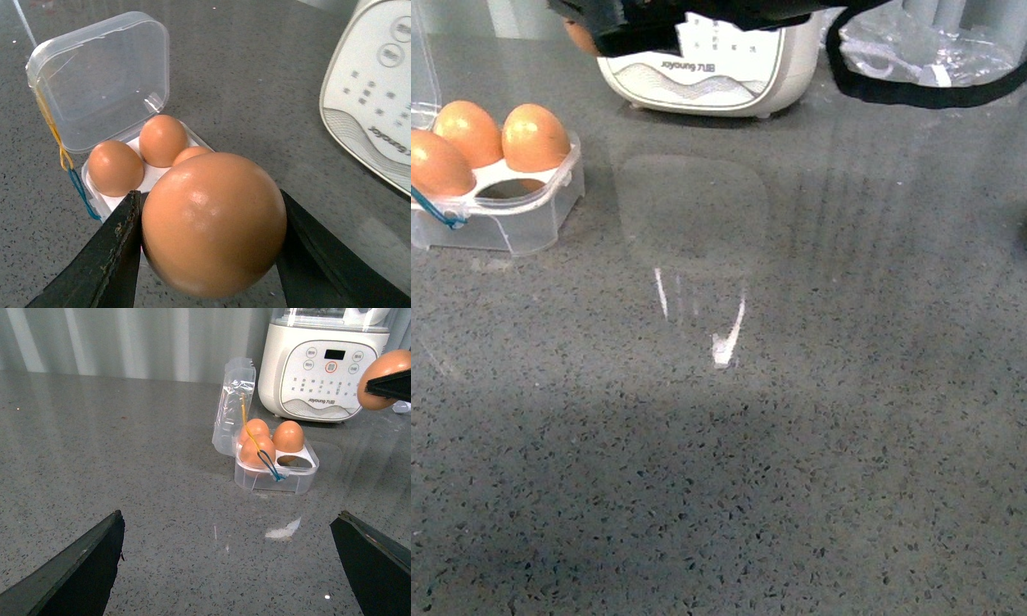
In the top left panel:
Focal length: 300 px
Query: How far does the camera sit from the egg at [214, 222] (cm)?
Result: 7.4 cm
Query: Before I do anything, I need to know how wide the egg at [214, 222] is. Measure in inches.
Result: 1.7 in
